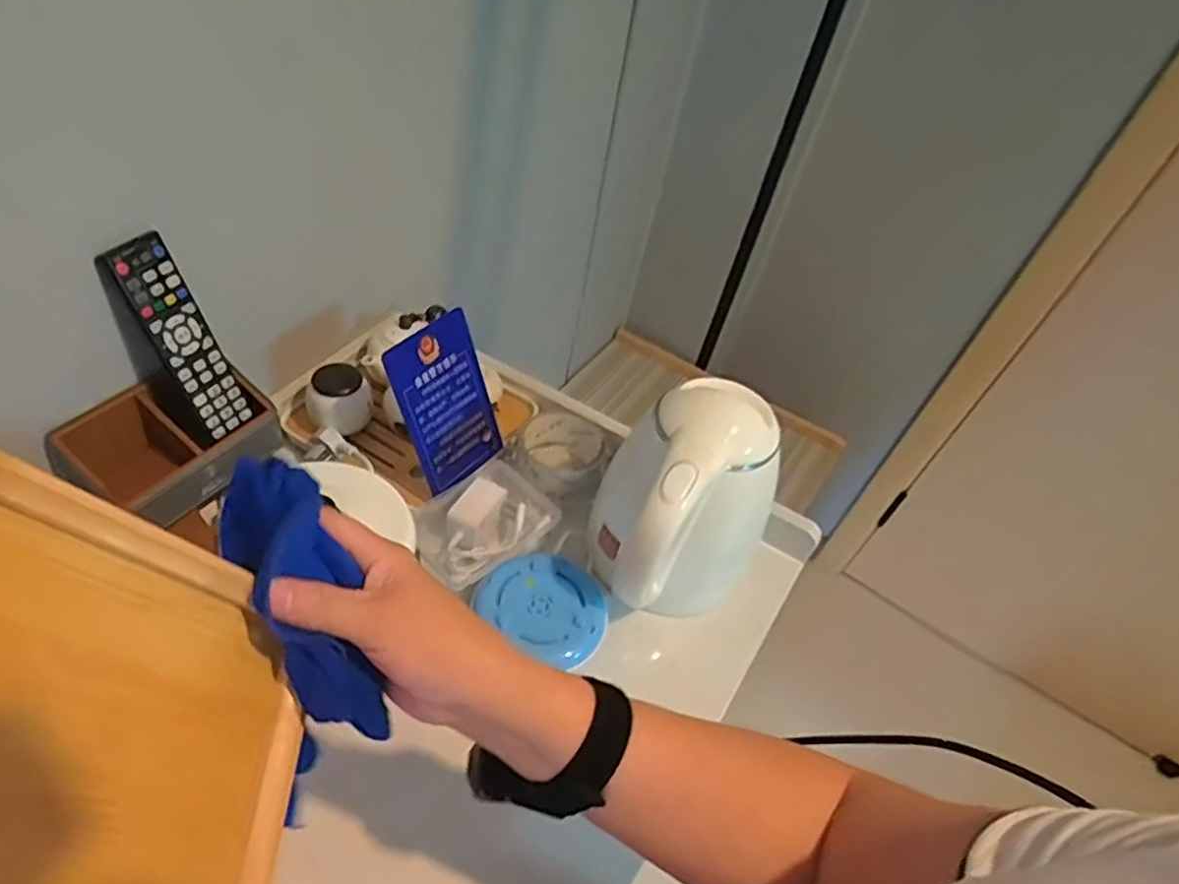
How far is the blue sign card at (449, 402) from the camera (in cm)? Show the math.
Endpoints: (418, 330), (473, 473)
Physical span ≈ 13.8 cm
Span in pixels = √((473 - 418)² + (473 - 330)²) = 153 px
Focal length ≈ 710 px
Depth = focal length × physical span / span in pixels = 710 × 13.8 / 153 = 64.0 cm
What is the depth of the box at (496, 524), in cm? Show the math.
Endpoints: (424, 566), (539, 490)
Physical span ≈ 12.7 cm
Span in pixels = √((539 - 424)² + (566 - 490)²) = 138 px
Depth = focal length × physical span / span in pixels = 710 × 12.7 / 138 = 65.3 cm
